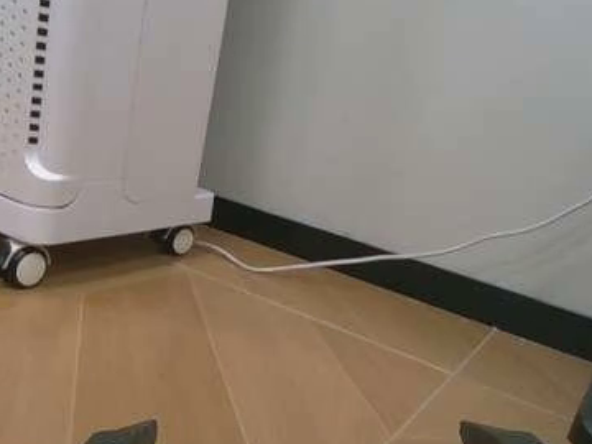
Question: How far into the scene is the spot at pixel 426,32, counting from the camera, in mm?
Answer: 957 millimetres

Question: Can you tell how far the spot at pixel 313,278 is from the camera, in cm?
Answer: 98.6 centimetres

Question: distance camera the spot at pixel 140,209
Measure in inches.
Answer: 32.2 inches

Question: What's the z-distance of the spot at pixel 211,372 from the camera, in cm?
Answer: 61.4 centimetres

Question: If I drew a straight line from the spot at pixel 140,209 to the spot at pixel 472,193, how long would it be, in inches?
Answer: 18.5 inches

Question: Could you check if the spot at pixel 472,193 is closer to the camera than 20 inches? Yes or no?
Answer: No

